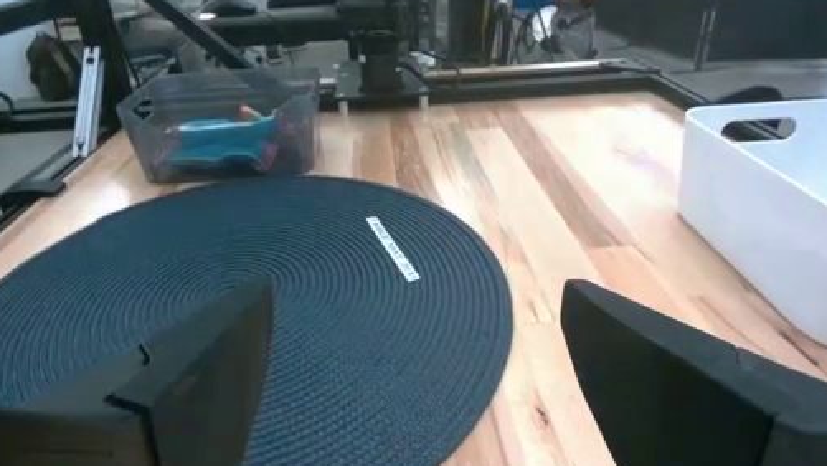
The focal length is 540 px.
distance left right from fingers to the white bin at (765, 187)?
[A] 23.1 centimeters to the left
[B] 23.1 centimeters to the right
B
Along the approach axis only, how far from the fingertips to the white bin at (765, 187)?
[A] 14.2 centimeters
[B] 21.1 centimeters
[C] 31.3 centimeters
B
